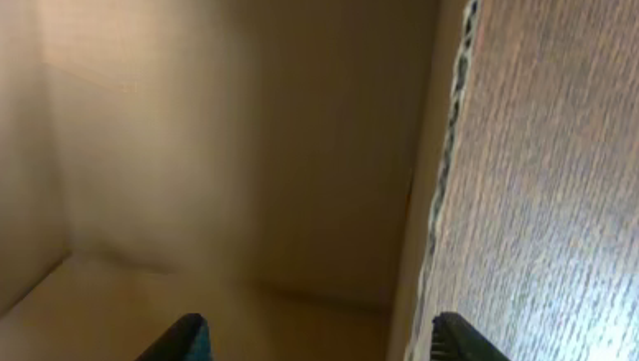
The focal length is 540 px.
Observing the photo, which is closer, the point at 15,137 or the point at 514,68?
the point at 514,68

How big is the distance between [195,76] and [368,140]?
0.199ft

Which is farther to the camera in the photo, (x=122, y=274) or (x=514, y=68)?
(x=122, y=274)

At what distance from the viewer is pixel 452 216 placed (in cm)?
18.2

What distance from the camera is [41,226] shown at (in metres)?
0.196

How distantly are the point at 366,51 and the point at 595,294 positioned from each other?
0.116 meters

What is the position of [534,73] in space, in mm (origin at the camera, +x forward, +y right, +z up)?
(155, 63, 32)

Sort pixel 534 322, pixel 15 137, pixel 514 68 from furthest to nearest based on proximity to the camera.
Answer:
pixel 534 322 → pixel 15 137 → pixel 514 68

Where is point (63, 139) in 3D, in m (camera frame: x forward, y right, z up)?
(0.197, -0.094, 0.015)

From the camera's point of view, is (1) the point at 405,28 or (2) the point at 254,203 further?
(2) the point at 254,203

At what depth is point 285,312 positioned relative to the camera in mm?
199

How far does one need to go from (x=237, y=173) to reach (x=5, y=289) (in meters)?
0.086

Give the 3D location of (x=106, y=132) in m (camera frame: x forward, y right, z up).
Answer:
(0.193, -0.077, 0.017)

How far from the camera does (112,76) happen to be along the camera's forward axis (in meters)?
0.181

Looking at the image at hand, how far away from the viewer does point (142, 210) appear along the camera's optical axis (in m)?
0.205

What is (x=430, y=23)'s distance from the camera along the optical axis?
0.505 feet

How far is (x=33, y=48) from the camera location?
17.6 cm

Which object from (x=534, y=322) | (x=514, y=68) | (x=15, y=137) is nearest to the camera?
(x=514, y=68)

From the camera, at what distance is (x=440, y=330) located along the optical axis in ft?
0.287

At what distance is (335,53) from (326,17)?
0.011 meters

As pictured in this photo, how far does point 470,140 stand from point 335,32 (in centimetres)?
5.4

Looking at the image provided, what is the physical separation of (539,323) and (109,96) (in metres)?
0.174

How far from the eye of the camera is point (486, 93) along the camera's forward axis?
6.31 inches
